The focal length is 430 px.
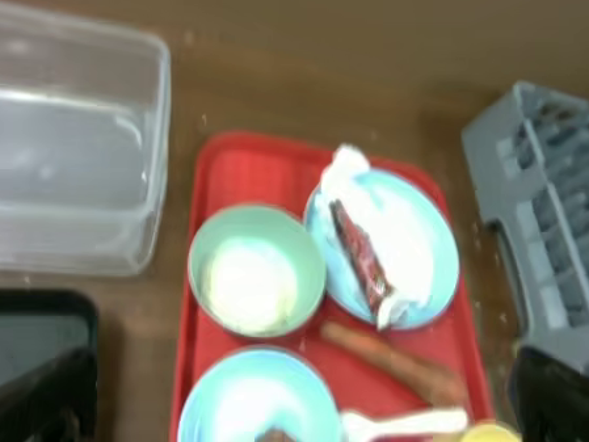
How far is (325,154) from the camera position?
1.642 ft

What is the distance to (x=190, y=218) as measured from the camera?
1.373ft

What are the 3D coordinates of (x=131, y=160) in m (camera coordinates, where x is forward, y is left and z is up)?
(0.429, 0.162, 0.060)

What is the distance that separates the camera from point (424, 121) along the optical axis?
0.60 m

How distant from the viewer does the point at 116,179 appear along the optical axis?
415mm

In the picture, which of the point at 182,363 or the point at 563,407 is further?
the point at 182,363

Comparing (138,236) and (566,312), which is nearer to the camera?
(138,236)

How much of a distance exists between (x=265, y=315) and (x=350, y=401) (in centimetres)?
10.9

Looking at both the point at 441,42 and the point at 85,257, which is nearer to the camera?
the point at 85,257

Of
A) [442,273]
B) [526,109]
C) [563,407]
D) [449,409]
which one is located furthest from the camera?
[526,109]

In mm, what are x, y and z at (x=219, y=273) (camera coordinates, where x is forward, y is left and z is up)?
(398, 69, -49)

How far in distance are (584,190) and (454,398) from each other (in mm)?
411

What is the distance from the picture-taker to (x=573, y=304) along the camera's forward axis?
1.377 feet

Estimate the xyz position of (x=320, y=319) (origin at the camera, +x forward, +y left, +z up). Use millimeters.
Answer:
(413, -26, -95)

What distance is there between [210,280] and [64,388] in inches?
11.89

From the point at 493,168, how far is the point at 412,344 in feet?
0.87

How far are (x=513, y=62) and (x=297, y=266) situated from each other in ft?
1.44

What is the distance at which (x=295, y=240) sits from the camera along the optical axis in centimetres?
40.7

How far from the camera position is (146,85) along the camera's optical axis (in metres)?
0.42

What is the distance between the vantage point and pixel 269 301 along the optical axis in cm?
40.2

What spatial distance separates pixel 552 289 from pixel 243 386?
33.9 cm

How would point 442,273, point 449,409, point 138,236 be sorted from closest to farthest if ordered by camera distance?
1. point 138,236
2. point 449,409
3. point 442,273

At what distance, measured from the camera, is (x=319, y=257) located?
397 millimetres
